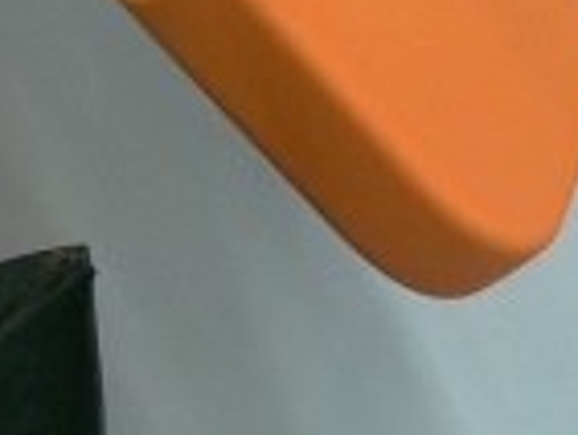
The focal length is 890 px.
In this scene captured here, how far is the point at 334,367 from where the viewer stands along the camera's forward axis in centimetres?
20.1

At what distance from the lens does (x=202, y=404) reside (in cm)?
17.7

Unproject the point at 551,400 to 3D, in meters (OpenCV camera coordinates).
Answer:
(0.073, 0.051, 0.240)

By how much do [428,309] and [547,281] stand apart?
5.8cm

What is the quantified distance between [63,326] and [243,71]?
25 millimetres

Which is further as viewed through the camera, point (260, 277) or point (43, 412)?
point (260, 277)

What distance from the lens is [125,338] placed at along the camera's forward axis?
0.573 feet

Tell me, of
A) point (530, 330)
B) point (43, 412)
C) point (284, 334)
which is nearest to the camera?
point (43, 412)

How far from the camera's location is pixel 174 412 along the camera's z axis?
17.3 centimetres

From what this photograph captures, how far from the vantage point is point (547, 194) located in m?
0.084

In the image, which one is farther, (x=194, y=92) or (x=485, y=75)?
(x=194, y=92)

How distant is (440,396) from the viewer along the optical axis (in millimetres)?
216

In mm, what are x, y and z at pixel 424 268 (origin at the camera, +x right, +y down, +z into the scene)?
(12, 5, 79)

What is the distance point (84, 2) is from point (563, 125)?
14.2 cm

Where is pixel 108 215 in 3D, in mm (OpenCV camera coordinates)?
(-35, 0, 185)

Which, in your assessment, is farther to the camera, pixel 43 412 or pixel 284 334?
pixel 284 334

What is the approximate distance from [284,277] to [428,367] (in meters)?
0.044

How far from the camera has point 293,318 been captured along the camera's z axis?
0.659 feet

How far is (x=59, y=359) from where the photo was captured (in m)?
0.074

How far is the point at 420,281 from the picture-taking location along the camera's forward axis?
0.264 feet

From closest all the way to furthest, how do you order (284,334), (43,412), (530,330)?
(43,412) → (284,334) → (530,330)

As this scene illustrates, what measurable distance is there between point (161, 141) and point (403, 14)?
4.88 inches

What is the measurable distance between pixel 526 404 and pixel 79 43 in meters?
0.143
